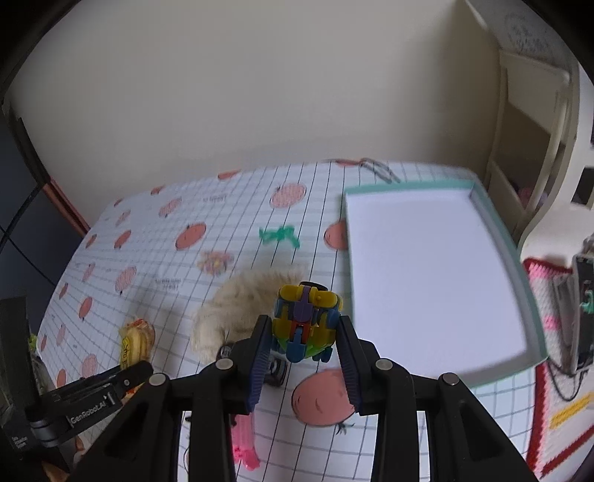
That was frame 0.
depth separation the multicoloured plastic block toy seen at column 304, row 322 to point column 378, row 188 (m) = 0.216
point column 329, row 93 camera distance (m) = 0.379
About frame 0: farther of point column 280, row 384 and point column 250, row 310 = point column 250, row 310
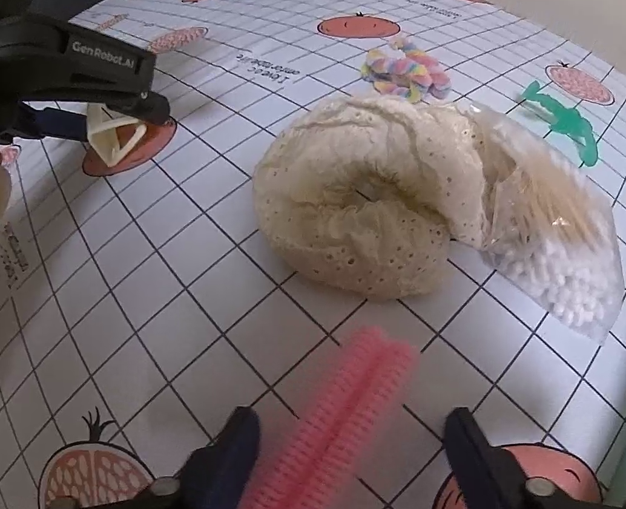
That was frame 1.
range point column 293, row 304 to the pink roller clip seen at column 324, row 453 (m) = 0.058
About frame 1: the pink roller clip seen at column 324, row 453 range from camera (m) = 0.108
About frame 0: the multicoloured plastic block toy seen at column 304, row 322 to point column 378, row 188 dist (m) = 0.284
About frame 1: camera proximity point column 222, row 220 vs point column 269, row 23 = point column 222, row 220
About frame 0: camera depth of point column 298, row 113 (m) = 0.432
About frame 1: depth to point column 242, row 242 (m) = 0.164
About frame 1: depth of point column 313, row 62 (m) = 0.252
